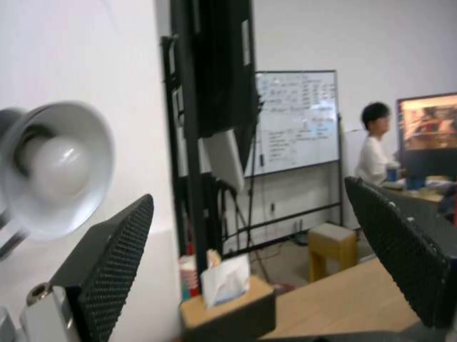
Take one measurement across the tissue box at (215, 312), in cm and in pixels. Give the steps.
Real size ≈ 22.8 cm
Opposite edges: (181, 317), (275, 305)
Size in the image = √((275 - 181)² + (317 - 305)²) = 95 px
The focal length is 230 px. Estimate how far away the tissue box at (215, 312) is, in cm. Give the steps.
Depth = focal length × real size / size in the image = 230 × 22.8 / 95 = 55.2 cm
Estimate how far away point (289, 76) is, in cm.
274.1
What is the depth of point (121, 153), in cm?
52.4
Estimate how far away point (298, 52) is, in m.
2.880
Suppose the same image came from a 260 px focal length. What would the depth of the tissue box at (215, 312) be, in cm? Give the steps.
Depth = focal length × real size / size in the image = 260 × 22.8 / 95 = 62.4 cm
